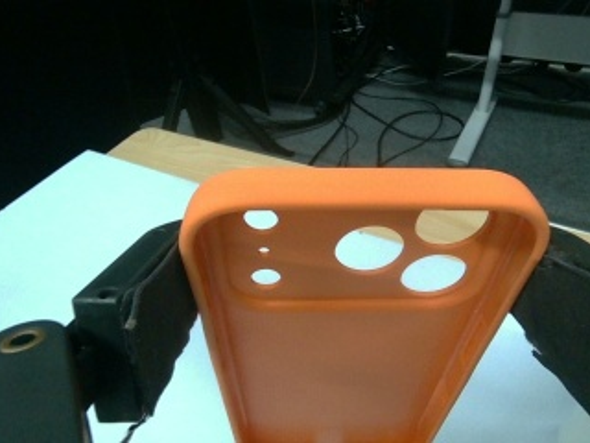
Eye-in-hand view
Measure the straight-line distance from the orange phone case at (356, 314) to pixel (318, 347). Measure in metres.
0.017 metres.
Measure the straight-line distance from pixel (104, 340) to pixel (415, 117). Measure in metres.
1.738 metres.
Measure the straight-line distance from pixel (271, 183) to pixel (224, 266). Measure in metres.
0.026 metres.
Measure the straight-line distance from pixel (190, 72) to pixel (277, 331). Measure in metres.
1.512 metres.
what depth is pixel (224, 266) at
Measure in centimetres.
8.8 centimetres.
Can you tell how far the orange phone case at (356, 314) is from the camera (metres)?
0.095 metres.
